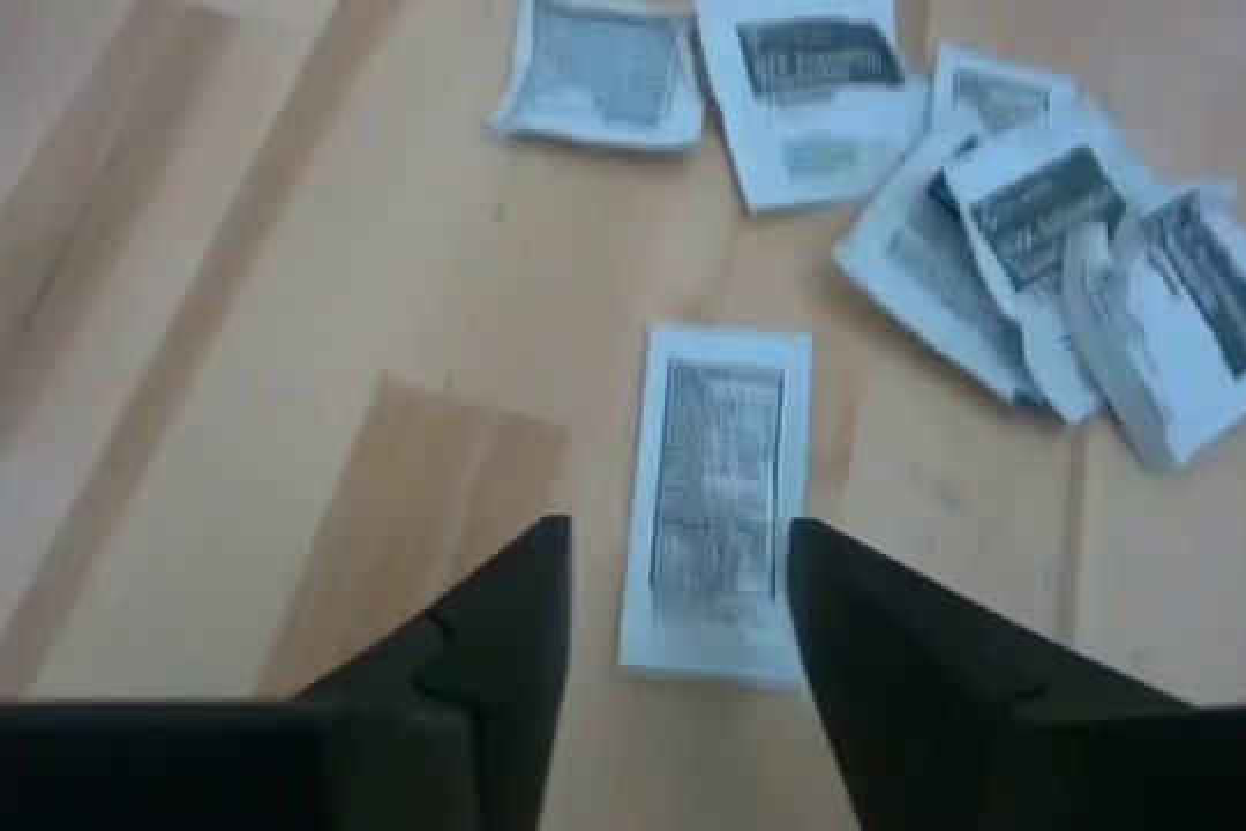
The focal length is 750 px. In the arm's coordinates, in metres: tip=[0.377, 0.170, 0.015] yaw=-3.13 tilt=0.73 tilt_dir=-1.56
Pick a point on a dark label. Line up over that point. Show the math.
Dark label: pixel (1191, 257)
Spot straight below the gripper: (675, 572)
Offset right in the image: about 0.105 m
Offset up in the image: about 0.062 m
Image right, in the arm's axes = (cos(yaw), sin(yaw)) = (cos(-3.13), sin(-3.13)) = (-1.000, -0.012)
Image up, in the arm's axes = (-sin(yaw), cos(yaw)) = (0.012, -1.000)
Move = offset right * image right + offset up * image up = 0.105 * (-1.000, -0.012) + 0.062 * (0.012, -1.000) = (-0.104, -0.063) m
Target = tip + move = (0.377, 0.170) + (-0.104, -0.063) = (0.273, 0.107) m
Distance to move = sqrt((-0.104)^2 + (-0.063)^2) = 0.122 m
Lined up before the move (within 0.02 m)? 0.122 >= 0.02, so no
